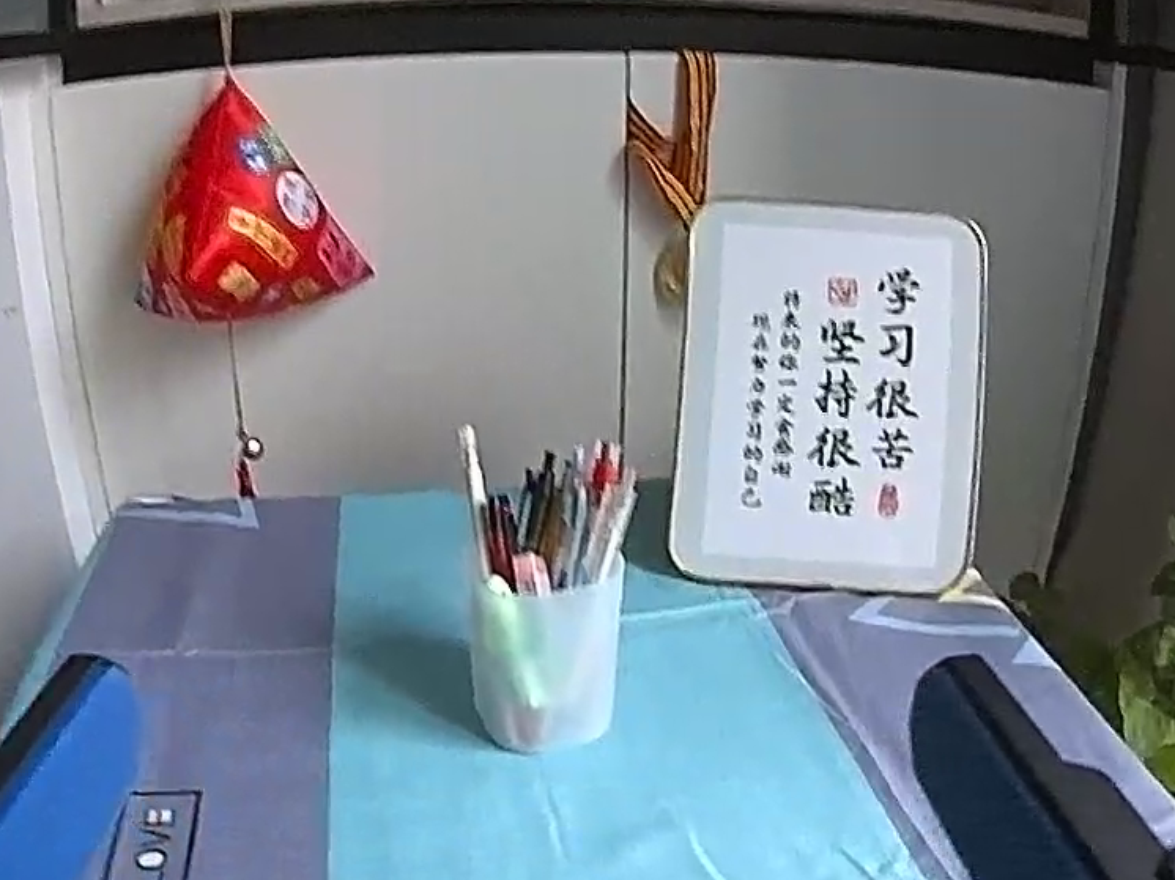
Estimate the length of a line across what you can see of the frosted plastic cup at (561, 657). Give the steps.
True size ≈ 6.9 cm
Endpoints: (470, 657), (618, 657)
Apparent size = 618 − 470 = 148 px
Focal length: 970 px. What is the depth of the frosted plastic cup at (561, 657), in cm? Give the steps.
Distance from the camera = focal length × true size ÷ apparent size = 970 × 6.9 ÷ 148 = 45.2 cm
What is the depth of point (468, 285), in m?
0.86
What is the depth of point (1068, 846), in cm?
7.1
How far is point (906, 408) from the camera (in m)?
0.57
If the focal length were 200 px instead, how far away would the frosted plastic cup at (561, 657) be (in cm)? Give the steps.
Distance from the camera = focal length × true size ÷ apparent size = 200 × 6.9 ÷ 148 = 9.3 cm
